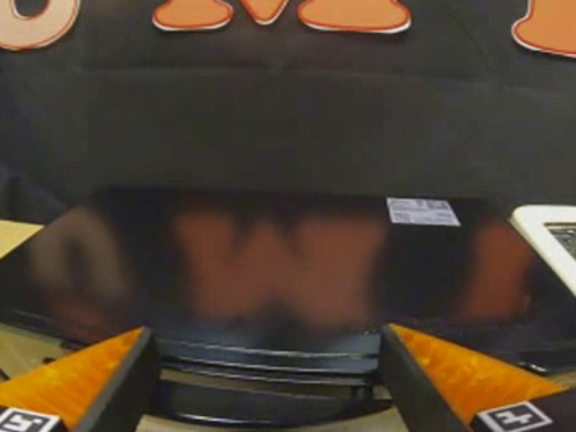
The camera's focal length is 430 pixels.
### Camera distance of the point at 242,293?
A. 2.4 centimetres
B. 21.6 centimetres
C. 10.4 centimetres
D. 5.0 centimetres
B.

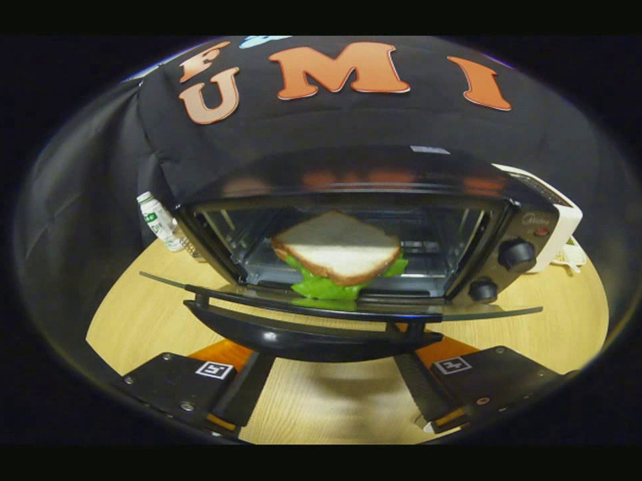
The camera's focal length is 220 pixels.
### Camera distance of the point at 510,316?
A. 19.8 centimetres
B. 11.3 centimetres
A.

